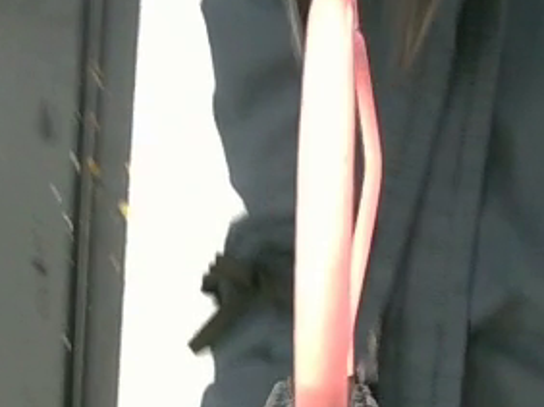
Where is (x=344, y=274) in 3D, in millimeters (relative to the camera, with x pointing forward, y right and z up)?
(111, 11, -11)

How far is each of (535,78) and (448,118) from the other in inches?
1.83

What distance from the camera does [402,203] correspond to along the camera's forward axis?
348 mm

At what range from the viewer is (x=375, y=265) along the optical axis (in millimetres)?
340

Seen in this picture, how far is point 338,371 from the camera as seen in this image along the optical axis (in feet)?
0.35

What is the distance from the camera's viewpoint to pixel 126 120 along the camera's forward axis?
1.309 ft

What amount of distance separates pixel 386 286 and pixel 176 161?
0.13 metres

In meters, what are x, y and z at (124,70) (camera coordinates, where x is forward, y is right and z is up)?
(0.402, -0.074, 0.066)

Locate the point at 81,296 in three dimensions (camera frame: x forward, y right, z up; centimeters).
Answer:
(38.8, -9.6, -4.8)

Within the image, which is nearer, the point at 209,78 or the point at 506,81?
the point at 506,81

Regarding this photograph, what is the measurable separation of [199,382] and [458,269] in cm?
14.1

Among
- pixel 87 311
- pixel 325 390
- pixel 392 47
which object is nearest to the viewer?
pixel 325 390

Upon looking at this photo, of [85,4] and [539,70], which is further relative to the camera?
[85,4]

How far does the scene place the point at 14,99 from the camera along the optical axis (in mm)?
399

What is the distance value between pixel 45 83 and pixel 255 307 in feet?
0.52

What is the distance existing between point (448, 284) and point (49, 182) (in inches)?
8.09

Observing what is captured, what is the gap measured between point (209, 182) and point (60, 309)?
0.10 meters

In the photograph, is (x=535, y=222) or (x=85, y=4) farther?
(x=85, y=4)

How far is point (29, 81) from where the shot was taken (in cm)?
40.0

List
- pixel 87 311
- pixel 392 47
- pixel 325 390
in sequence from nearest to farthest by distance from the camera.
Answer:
pixel 325 390 < pixel 392 47 < pixel 87 311

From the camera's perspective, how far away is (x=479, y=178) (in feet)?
1.14

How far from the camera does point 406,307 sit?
34.1 cm

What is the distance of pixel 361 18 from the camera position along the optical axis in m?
0.34
